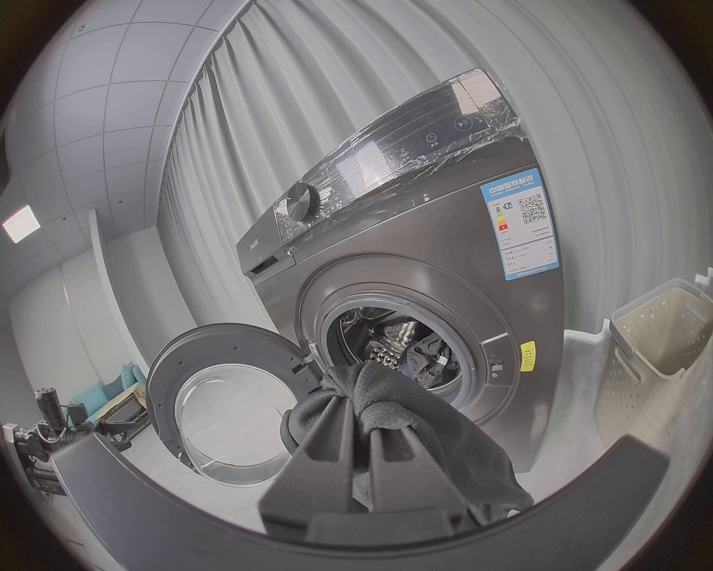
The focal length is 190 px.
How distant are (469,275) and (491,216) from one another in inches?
2.93

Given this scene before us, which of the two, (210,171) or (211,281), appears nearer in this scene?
(210,171)

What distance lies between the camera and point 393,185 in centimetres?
20.8

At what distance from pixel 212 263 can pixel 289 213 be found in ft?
6.17

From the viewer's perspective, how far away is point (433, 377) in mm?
403

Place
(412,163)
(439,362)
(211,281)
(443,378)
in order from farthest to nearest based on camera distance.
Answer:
1. (211,281)
2. (439,362)
3. (443,378)
4. (412,163)

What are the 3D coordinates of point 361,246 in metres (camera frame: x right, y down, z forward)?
(0.006, -0.055, 0.268)

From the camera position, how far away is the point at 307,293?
38.5 cm

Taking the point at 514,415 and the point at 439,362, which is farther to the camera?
the point at 439,362

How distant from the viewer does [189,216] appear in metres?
1.62

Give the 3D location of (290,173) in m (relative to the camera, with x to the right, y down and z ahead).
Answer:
(-0.350, -0.587, 0.897)

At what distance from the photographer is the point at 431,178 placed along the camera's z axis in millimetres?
189

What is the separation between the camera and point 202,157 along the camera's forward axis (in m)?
1.16

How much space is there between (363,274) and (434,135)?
20.9cm

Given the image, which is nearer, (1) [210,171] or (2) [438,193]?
(2) [438,193]

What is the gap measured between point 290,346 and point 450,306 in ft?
1.17

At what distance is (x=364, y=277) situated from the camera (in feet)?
0.99

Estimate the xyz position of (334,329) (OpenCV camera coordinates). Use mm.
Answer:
(-52, 98, 421)

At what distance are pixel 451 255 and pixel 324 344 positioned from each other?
0.32 m

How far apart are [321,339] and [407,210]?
0.32 meters

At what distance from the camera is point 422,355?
48.6cm

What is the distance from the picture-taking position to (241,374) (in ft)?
1.18

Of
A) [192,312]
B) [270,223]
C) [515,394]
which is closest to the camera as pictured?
[515,394]
